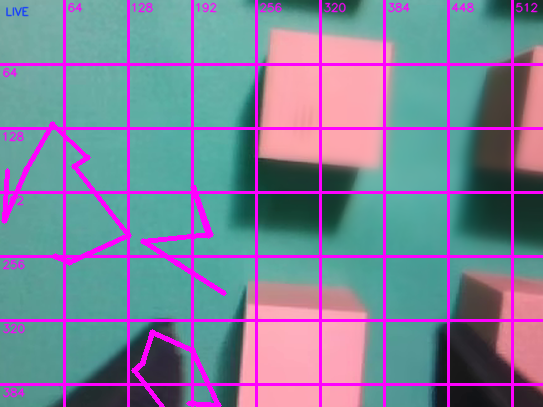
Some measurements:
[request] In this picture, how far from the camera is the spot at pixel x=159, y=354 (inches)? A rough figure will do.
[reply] 4 in
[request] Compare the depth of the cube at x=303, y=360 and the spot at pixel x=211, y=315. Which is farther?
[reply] the spot at pixel x=211, y=315
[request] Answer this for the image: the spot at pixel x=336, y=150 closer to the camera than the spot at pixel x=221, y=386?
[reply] yes
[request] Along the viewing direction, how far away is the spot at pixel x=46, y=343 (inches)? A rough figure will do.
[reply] 7 in
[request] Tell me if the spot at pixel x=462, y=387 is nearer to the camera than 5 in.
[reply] yes
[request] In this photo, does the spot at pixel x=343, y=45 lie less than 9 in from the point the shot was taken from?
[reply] yes
